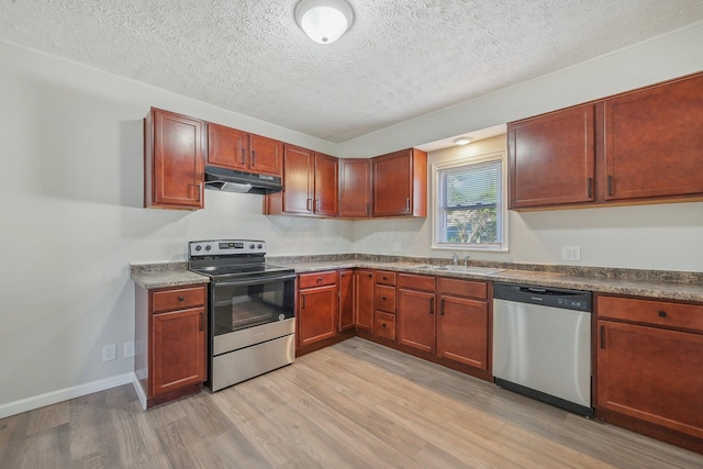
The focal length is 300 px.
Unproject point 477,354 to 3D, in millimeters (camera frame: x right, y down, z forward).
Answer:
(1119, 1065, 2629)

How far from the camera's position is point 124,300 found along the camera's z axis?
8.48 ft

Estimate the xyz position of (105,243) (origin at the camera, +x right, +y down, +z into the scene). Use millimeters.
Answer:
(-2076, 74, 2500)

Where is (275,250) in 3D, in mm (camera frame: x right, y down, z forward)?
(-944, 204, 3654)

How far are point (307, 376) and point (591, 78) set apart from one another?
3.51 metres

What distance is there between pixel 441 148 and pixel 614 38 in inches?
65.0

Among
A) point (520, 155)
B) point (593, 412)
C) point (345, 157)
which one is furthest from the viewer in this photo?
point (345, 157)

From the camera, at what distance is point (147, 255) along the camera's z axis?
2.71 metres

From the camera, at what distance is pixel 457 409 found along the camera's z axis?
2.21m

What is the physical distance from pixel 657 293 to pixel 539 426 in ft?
3.69

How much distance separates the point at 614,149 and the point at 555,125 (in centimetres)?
45

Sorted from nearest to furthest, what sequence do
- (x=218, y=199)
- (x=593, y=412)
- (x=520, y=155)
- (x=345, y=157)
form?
(x=593, y=412), (x=520, y=155), (x=218, y=199), (x=345, y=157)

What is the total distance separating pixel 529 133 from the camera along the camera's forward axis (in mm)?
2510

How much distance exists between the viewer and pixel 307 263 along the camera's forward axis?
12.6 ft

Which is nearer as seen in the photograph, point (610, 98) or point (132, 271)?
point (610, 98)

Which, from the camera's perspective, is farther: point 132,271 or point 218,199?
point 218,199

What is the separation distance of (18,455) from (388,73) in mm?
3591

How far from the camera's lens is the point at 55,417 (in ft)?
6.87

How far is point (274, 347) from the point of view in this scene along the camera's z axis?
9.23 feet

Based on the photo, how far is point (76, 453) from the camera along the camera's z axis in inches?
69.0

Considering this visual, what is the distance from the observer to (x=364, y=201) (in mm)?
3908

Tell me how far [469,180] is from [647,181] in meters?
1.51

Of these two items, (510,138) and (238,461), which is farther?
(510,138)
